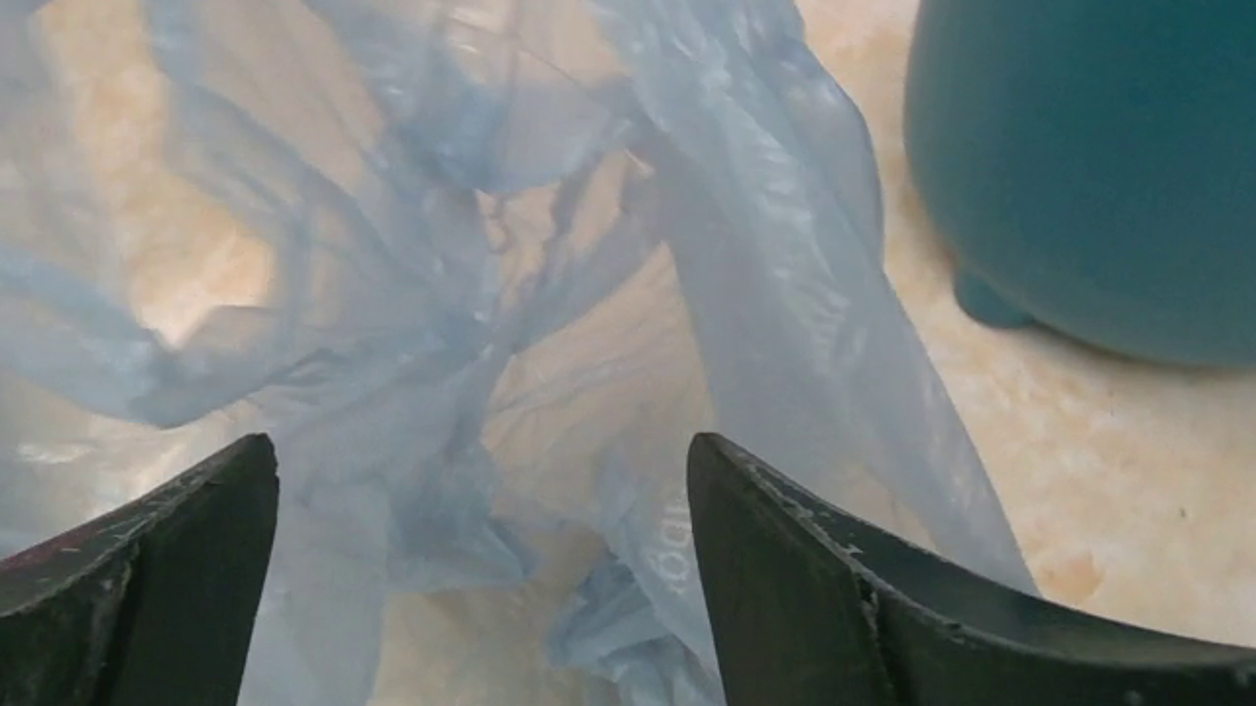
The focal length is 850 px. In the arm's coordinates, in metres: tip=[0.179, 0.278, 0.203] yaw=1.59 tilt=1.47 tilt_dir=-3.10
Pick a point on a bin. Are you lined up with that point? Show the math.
Bin: pixel (1144, 113)
Where the gripper would land, going straight down: (585, 682)
Offset right in the image ~ 0.167 m
Offset up in the image ~ 0.104 m
Image right, in the arm's axes = (cos(yaw), sin(yaw)) = (cos(1.59), sin(1.59)) = (-0.019, 1.000)
Image up, in the arm's axes = (-sin(yaw), cos(yaw)) = (-1.000, -0.019)
Move = offset right * image right + offset up * image up = 0.167 * (-0.019, 1.000) + 0.104 * (-1.000, -0.019) = (-0.107, 0.165) m
New position = tip + move = (0.179, 0.278) + (-0.107, 0.165) = (0.072, 0.443) m
Distance to move = sqrt((-0.107)**2 + 0.165**2) = 0.197 m
Lined up (within 0.02 m)? 0.197 >= 0.02, so no
